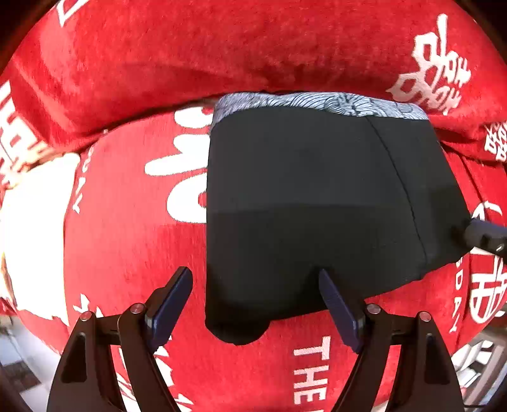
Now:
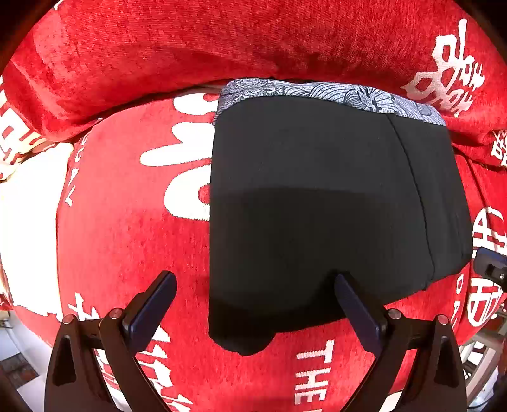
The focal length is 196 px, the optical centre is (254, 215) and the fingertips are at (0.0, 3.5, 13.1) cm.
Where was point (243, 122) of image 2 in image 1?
[233, 133]
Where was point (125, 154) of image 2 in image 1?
[130, 164]
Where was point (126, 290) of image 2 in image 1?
[131, 290]
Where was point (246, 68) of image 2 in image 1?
[239, 83]
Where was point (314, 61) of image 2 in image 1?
[301, 72]
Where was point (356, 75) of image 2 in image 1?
[340, 83]
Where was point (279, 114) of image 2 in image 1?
[267, 124]
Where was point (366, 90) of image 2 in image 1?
[345, 97]
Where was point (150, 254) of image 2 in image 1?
[154, 256]
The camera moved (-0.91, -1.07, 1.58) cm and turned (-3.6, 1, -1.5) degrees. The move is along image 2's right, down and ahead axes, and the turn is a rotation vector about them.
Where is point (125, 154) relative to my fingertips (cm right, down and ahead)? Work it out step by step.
In image 1: (130, 164)
Lens distortion: too large to triangulate
Depth ≈ 21.2 cm
Right of the camera ≈ -17.3 cm
Down from the camera ≈ -8.2 cm
Offset = (right, down, depth) - fingertips = (-17.3, -8.2, 21.2) - (0.0, 3.5, 13.1) = (-17.3, -11.7, 8.1) cm
Between the fingers? no
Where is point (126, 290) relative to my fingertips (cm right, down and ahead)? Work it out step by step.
In image 1: (131, 290)
Lens distortion: noticeable, but triangulation still works here
Without the rotation = (131, 290) rotated by (3.6, -1, 1.5) degrees = (127, 274)
Shift in y = 274 - 290 = -16 px
Pixels from centre = 274 - 215 = 59 px
Depth = (focal length · move down - pixels from centre · move ahead) / shift = (196 · (-1.07) - 59 · 1.58) / (-16) = (-209.72 - 93.22) / (-16) = -302.94 / (-16) = 18.9 cm
Right of the camera ≈ -15.5 cm
Down from the camera ≈ 9.1 cm
Offset = (right, down, depth) - fingertips = (-15.5, 9.1, 18.9) - (0.0, 3.5, 13.1) = (-15.5, 5.6, 5.8) cm
Between the fingers? no
